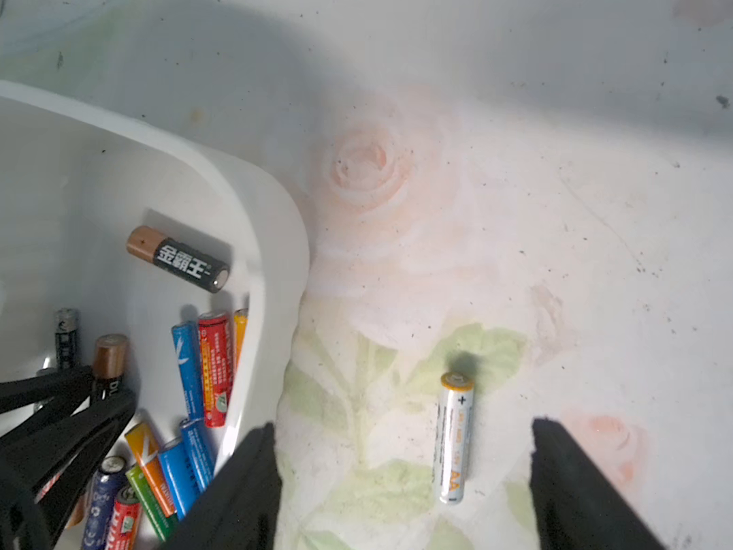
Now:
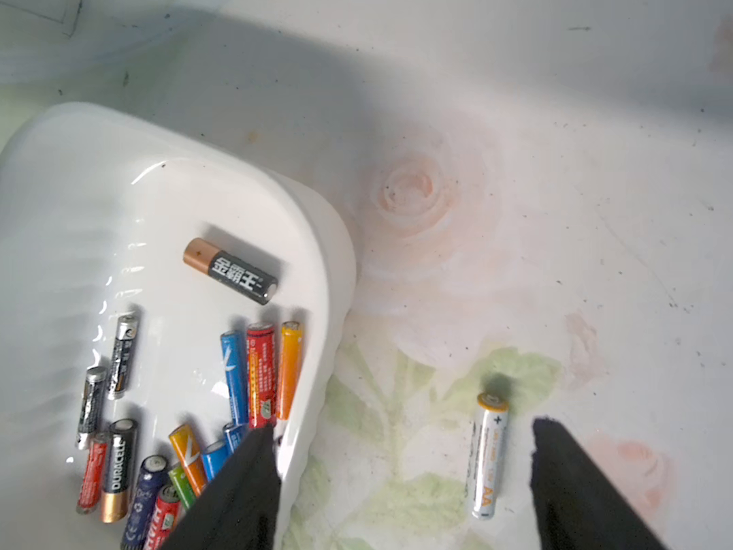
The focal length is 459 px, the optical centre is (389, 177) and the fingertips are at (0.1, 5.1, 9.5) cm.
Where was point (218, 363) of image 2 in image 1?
[171, 357]
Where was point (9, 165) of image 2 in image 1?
out of view
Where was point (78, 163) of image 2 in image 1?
[1, 149]
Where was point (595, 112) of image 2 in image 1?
[553, 70]
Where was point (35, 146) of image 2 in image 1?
out of view
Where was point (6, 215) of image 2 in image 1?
out of view
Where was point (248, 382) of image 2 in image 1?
[201, 375]
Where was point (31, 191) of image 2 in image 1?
out of view
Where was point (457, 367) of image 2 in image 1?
[419, 347]
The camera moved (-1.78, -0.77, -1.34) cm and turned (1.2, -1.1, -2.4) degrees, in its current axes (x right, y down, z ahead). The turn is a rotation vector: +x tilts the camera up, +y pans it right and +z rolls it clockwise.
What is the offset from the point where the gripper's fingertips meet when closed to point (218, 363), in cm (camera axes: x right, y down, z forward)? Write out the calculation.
Match in image 1: (171, 357)
Lens distortion: small
Without the rotation = (171, 357) rotated by (-1.2, 1.1, 2.4) degrees = (172, 357)
Disparity in x = 172 - 218 = -46 px
Pixels from centre = 172 - 389 = -217 px
Depth = (focal length × move right - pixels from centre × move ahead) / disparity = (459 × (-1.78) - (-217) × (-1.34)) / (-46) = (-817.02 - 290.78) / (-46) = -1107.8 / (-46) = 24.1 cm
Right of the camera ≈ -9.0 cm
Down from the camera ≈ 9.1 cm
Offset = (right, down, depth) - fingertips = (-9.0, 9.1, 24.1) - (0.1, 5.1, 9.5) = (-9.1, 4.0, 14.6) cm
If I closed now, would that point be between the fingertips? no
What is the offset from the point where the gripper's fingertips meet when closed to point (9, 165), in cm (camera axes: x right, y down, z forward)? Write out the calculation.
Match in image 1: out of view, so can't triangulate
Depth by eye ≈ 19.8 cm
Right of the camera = (x - centre x) × depth / focal length = (9 - 389) × 19.8 / 459 = -16.4 cm
Down from the camera = (y - centre y) × depth / focal length = (165 - 177) × 19.8 / 459 = -0.5 cm
Offset = (right, down, depth) - fingertips = (-16.4, -0.5, 19.8) - (0.1, 5.1, 9.5) = (-16.5, -5.6, 10.3) cm
If I closed now, would that point be between the fingertips? no
